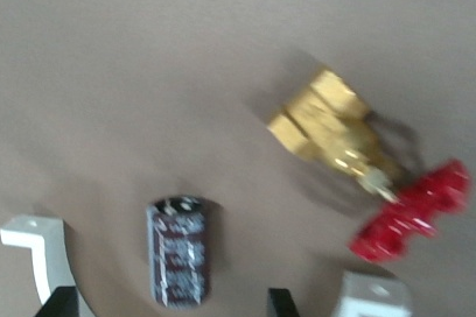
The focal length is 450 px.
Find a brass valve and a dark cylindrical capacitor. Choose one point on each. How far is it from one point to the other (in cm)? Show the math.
Brass valve: pixel (319, 126), depth ≈ 18.0 cm
Dark cylindrical capacitor: pixel (176, 219), depth ≈ 20.5 cm
Gap across the image ≈ 7.1 cm
Depth gap = 20.5 - 18.0 = 2.5 cm
Straight-line distance = √(gap across the image² + depth gap²) = √(7.1² + 2.5²) = 7.5 cm
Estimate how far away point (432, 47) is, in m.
0.183
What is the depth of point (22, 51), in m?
0.231
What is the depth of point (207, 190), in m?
0.224
